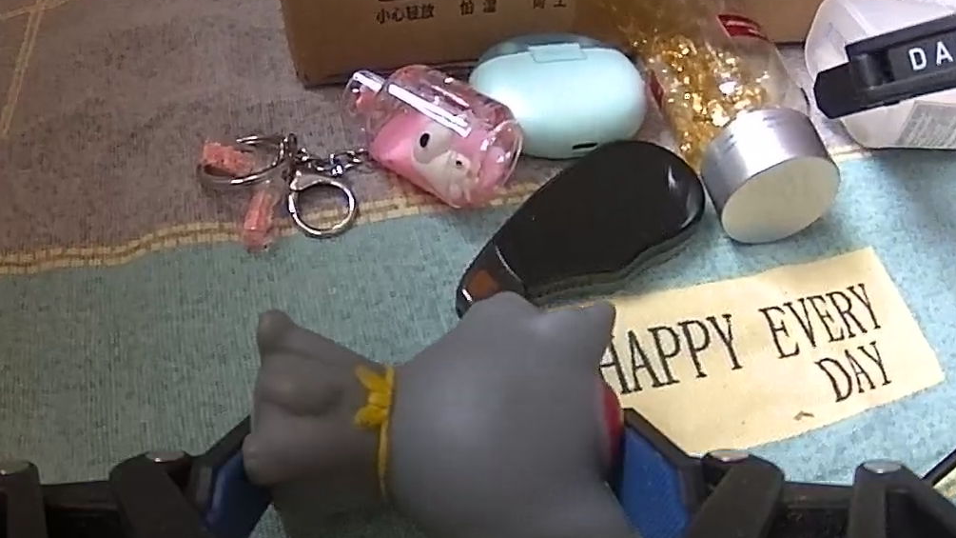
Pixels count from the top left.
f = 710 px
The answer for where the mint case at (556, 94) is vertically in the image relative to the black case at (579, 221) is up.
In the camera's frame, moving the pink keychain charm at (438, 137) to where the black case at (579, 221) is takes 0.040 m to the right, 0.023 m down and 0.000 m forward.
